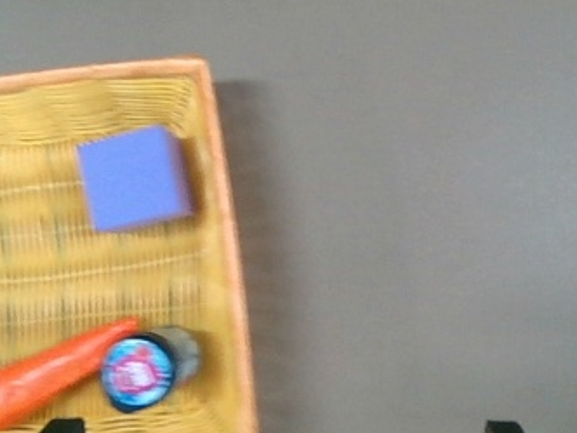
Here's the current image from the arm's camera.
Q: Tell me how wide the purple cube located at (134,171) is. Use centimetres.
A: roughly 7.0 centimetres
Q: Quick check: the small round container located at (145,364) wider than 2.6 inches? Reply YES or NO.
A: NO
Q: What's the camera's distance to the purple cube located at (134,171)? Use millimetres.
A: 455 millimetres or so.
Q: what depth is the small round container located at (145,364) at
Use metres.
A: 0.425 metres from the camera.
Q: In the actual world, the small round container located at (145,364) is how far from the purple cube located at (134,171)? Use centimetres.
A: Best guess: 12.8 centimetres.
